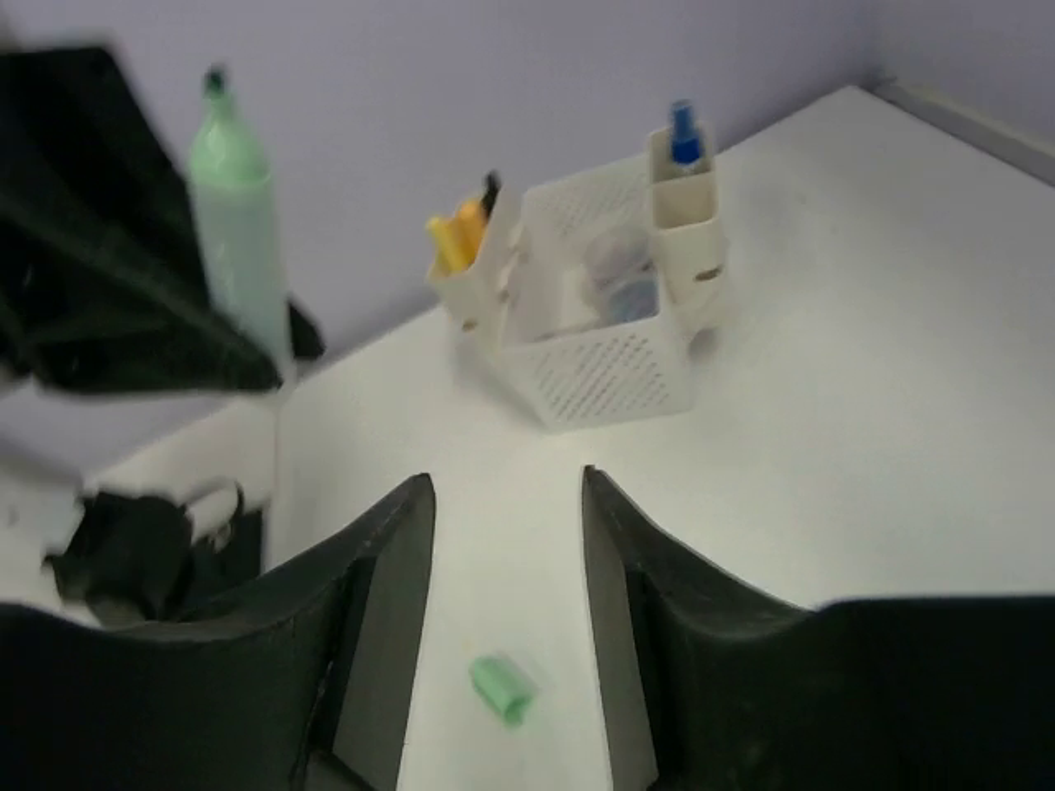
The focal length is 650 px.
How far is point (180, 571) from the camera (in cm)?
47.4
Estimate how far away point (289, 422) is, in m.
0.679
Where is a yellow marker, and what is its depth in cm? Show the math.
Pixel: (437, 226)
Endpoints: (435, 218), (462, 271)
Apparent size = sqrt((462 - 435)^2 + (271 - 218)^2) = 59 px
Actual size ≈ 4.2 cm
Depth = focal length * actual size / apparent size = 650 * 4.2 / 59 = 46.3 cm
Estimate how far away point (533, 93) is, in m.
0.601
